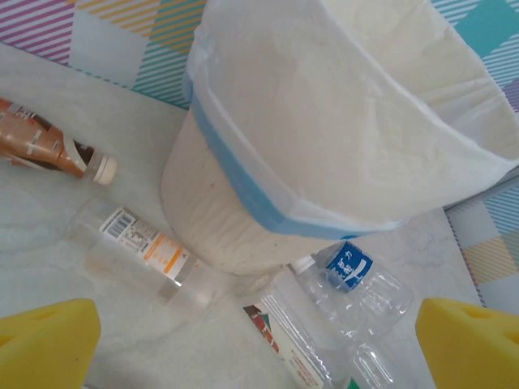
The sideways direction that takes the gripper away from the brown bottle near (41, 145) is right.
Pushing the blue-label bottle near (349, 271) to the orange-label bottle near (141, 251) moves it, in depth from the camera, closer
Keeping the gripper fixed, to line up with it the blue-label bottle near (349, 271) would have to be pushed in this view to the left.
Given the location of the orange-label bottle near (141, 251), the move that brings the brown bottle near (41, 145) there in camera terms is 10.3 centimetres to the right, 10.2 centimetres down and 1.1 centimetres back.
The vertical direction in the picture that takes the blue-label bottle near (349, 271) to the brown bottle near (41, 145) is up.
